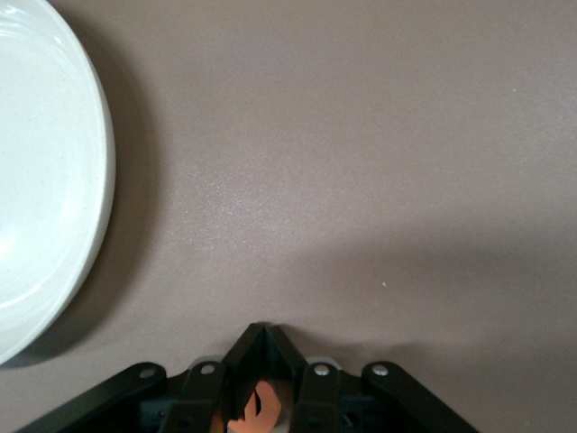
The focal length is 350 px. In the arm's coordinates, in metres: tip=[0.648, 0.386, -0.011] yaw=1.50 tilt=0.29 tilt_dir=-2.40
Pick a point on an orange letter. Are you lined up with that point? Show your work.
Orange letter: pixel (261, 406)
Where the gripper would land: (267, 345)
Gap right in the picture: about 0.019 m
Gap up in the picture: about 0.004 m
Picture right, in the arm's axes = (cos(yaw), sin(yaw)) = (cos(1.50), sin(1.50)) = (0.071, 0.997)
Picture up, in the arm's axes = (-sin(yaw), cos(yaw)) = (-0.997, 0.071)
Move = gap right * picture right + gap up * picture up = 0.019 * (0.071, 0.997) + 0.004 * (-0.997, 0.071) = (-0.003, 0.019) m
New position = tip + move = (0.648, 0.386) + (-0.003, 0.019) = (0.645, 0.405) m
Length of the move = sqrt((-0.003)^2 + 0.019^2) = 0.019 m
Lined up (within 0.02 m)? 0.019 < 0.02, so yes
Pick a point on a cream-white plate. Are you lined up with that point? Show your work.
Cream-white plate: pixel (44, 179)
Where the gripper would land: (267, 345)
Gap right in the picture: about -0.113 m
Gap up in the picture: about 0.081 m
Picture right, in the arm's axes = (cos(yaw), sin(yaw)) = (cos(1.50), sin(1.50)) = (0.071, 0.997)
Picture up, in the arm's axes = (-sin(yaw), cos(yaw)) = (-0.997, 0.071)
Move = gap right * picture right + gap up * picture up = -0.113 * (0.071, 0.997) + 0.081 * (-0.997, 0.071) = (-0.089, -0.107) m
New position = tip + move = (0.648, 0.386) + (-0.089, -0.107) = (0.559, 0.279) m
Length of the move = sqrt((-0.089)^2 + (-0.107)^2) = 0.139 m
Lined up (within 0.02 m)? 0.139 >= 0.02, so no
